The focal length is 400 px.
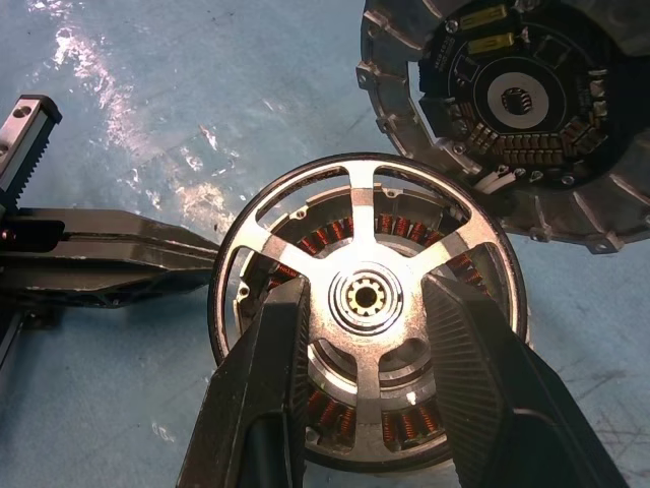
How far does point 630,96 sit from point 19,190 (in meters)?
0.184

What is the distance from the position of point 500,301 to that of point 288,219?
2.39 inches

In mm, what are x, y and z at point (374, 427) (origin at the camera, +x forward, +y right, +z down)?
(96, 13, 44)

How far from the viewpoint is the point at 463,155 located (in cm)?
12.1

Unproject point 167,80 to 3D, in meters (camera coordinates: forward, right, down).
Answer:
(0.230, -0.088, -0.095)

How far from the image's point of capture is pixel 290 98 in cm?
22.2

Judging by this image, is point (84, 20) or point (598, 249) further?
point (84, 20)

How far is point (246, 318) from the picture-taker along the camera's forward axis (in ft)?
0.358

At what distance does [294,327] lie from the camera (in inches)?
2.92

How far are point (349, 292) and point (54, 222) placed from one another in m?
0.102

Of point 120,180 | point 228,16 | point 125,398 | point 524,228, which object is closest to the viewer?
point 524,228

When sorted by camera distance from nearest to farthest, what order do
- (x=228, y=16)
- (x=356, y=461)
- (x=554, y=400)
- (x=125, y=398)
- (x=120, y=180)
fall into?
(x=554, y=400) → (x=356, y=461) → (x=125, y=398) → (x=120, y=180) → (x=228, y=16)

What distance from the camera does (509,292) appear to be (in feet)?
0.343

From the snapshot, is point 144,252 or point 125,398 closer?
point 144,252

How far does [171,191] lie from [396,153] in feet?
0.369

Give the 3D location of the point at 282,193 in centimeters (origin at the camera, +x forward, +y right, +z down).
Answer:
(10.9, -1.0, -1.4)

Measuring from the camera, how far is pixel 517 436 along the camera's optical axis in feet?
0.198

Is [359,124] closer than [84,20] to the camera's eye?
Yes

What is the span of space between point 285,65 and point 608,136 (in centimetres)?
18.4

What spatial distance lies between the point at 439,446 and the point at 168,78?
230mm

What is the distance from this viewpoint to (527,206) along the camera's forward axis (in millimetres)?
118

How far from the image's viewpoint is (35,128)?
14.9 centimetres

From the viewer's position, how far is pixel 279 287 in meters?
0.091
